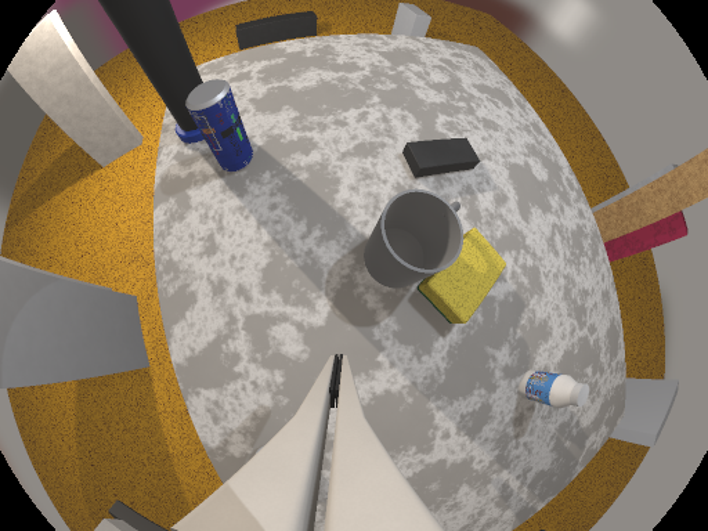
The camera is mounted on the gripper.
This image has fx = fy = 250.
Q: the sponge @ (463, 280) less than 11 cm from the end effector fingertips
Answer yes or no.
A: No
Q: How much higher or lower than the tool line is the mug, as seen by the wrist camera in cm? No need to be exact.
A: 8 cm up
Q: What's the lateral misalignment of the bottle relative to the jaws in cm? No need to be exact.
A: 27 cm right
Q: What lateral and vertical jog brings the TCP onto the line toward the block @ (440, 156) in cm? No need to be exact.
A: 13 cm right, then 20 cm up
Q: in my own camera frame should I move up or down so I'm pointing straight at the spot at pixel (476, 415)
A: Down
